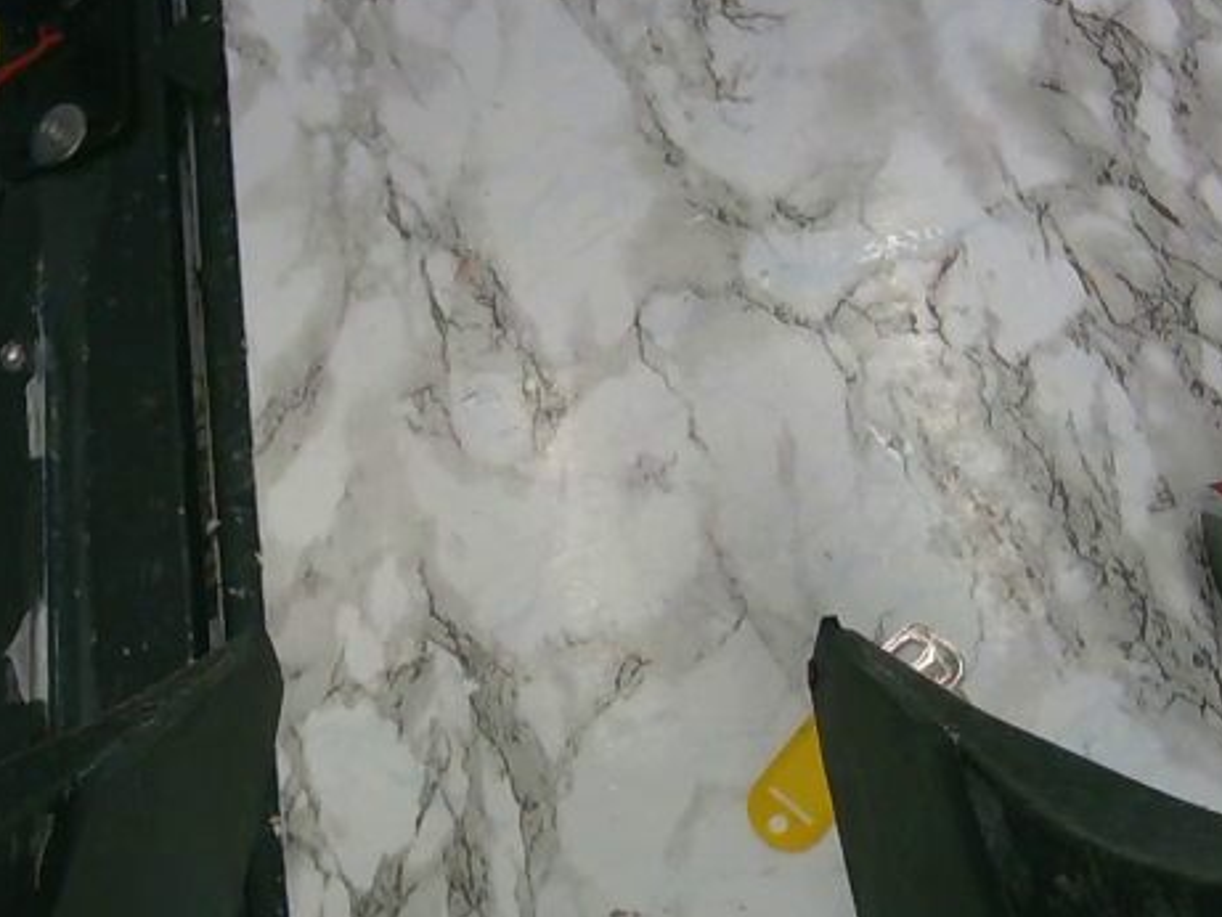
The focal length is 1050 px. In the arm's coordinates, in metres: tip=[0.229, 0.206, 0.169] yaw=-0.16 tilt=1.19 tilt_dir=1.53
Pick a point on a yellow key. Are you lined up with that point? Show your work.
Yellow key: pixel (793, 812)
Going straight down, the gripper lands at: (734, 748)
Offset right in the image ~ 0.015 m
Offset up in the image ~ -0.018 m
Image right, in the arm's axes = (cos(yaw), sin(yaw)) = (cos(-0.16), sin(-0.16)) = (0.987, -0.159)
Image up, in the arm's axes = (-sin(yaw), cos(yaw)) = (0.159, 0.987)
Move = offset right * image right + offset up * image up = 0.015 * (0.987, -0.159) + (-0.018) * (0.159, 0.987) = (0.012, -0.020) m
Target = tip + move = (0.229, 0.206) + (0.012, -0.020) = (0.241, 0.186) m
Distance to move = sqrt(0.012**2 + (-0.020)**2) = 0.023 m
Lined up (within 0.02 m)? 0.023 >= 0.02, so no
